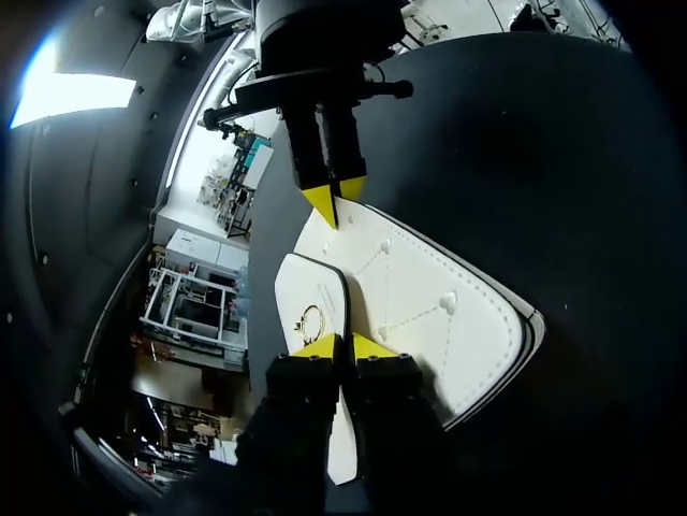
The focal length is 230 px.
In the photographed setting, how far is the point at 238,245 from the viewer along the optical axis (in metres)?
4.832

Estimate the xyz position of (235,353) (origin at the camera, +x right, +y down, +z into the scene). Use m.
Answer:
(-1.589, 1.439, 2.865)

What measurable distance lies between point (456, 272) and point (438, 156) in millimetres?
126

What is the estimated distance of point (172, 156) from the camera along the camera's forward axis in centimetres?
381.4

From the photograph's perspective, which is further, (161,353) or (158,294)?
(158,294)

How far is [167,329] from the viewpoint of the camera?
226.8cm

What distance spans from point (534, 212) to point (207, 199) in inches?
240.43

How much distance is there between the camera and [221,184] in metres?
4.703

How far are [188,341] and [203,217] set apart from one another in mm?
3590

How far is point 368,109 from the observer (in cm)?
30.5

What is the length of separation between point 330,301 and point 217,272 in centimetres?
445.0

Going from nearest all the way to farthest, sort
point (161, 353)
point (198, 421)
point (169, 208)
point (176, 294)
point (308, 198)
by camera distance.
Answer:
point (308, 198) → point (161, 353) → point (176, 294) → point (198, 421) → point (169, 208)

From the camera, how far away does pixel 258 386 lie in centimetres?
36.8

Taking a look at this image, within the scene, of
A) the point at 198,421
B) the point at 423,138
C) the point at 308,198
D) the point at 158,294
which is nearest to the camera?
the point at 308,198

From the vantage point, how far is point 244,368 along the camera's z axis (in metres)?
2.925

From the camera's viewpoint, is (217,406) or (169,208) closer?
(217,406)

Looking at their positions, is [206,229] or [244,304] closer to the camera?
[244,304]

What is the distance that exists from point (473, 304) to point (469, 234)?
6.9 cm

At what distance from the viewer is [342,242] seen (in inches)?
5.97

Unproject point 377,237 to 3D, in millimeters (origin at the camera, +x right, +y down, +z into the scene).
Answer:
(18, -10, 120)

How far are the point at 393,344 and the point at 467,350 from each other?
1.53 inches

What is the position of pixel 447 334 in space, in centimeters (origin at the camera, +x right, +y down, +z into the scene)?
(4.0, 3.1, 7.8)

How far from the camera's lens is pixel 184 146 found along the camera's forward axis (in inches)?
159.23
